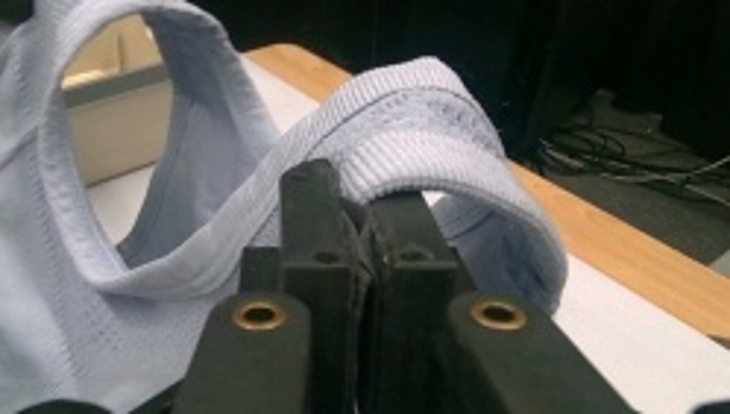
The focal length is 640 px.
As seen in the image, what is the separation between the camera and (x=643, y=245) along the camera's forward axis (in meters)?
0.52

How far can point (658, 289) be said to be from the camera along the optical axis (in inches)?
18.82

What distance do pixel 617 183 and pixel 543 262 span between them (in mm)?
1818

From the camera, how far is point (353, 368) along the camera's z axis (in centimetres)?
8.1

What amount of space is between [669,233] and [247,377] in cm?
178.2

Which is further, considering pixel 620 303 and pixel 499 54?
pixel 499 54

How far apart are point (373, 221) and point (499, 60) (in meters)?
1.59

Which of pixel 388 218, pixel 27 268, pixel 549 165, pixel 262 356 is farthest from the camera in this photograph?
pixel 549 165

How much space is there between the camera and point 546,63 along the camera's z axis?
1.55 m

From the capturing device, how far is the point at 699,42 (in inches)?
73.48

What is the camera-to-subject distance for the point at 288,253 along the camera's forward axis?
79 mm

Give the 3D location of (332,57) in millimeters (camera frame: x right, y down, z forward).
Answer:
(-85, -384, 1618)

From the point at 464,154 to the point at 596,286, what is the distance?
1.181 ft

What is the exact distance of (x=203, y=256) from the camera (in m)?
0.14

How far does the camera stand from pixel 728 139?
73.27 inches

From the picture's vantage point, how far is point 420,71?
0.450ft

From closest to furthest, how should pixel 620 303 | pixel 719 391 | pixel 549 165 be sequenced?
1. pixel 719 391
2. pixel 620 303
3. pixel 549 165

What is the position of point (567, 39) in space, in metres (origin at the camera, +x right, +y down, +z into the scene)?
(0.479, -0.402, 1.569)

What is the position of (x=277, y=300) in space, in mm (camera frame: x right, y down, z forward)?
(-10, 11, 72)

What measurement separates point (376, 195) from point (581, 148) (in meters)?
1.96

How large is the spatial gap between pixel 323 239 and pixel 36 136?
0.13m

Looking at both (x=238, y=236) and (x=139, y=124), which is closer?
(x=238, y=236)

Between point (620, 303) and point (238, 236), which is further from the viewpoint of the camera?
point (620, 303)
